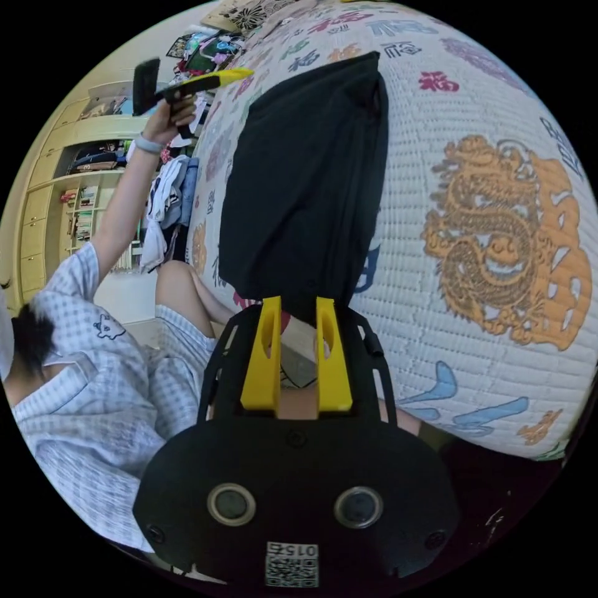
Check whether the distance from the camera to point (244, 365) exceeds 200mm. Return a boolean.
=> false
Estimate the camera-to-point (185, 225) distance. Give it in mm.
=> 494mm
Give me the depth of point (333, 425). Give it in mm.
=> 47mm
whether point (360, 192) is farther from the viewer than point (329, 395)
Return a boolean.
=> true
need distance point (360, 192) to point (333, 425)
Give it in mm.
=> 147mm
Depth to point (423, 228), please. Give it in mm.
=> 96mm
